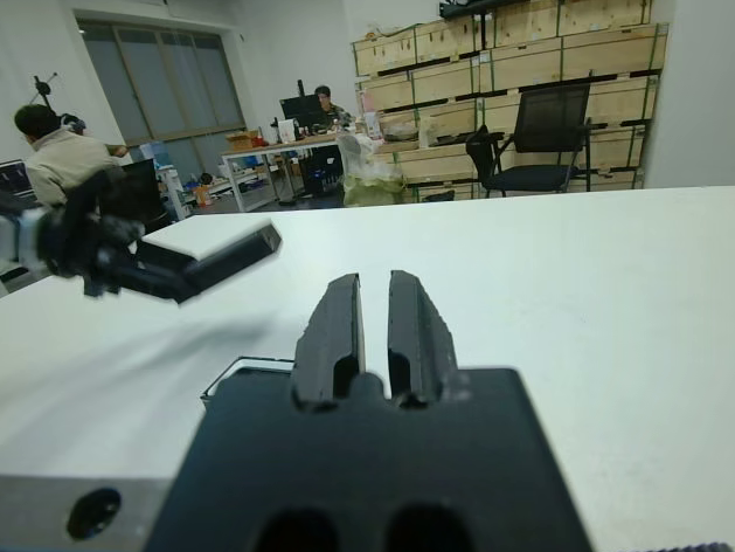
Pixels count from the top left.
please estimate depth for the surface at (x=222, y=121)
1: 2.38 meters 2: 0.51 meters 3: 1.11 meters 4: 5.13 meters
4
How far back from the lens is the surface at (x=501, y=292)?
1: 0.19 meters 2: 0.70 meters 3: 0.36 meters 4: 0.10 meters
3
For this image, determine the depth of the surface at (x=477, y=166).
1: 5.80 meters 2: 2.23 meters 3: 3.60 meters
2
Compare the surface at (x=580, y=440) with the surface at (x=120, y=138): which one is closer to the camera?
1: the surface at (x=580, y=440) 2: the surface at (x=120, y=138)
1
So how far away from us is the surface at (x=515, y=319) in this picture?
1: 0.32 meters 2: 0.67 meters
1
Estimate depth: the surface at (x=511, y=80).
1: 11.14 meters 2: 5.17 meters 3: 2.40 meters 4: 24.02 meters
3
Judging from the image, how far is the surface at (x=477, y=166) from the surface at (x=222, y=121)?
1: 10.10 meters 2: 15.50 meters 3: 6.58 meters 4: 4.28 meters
4
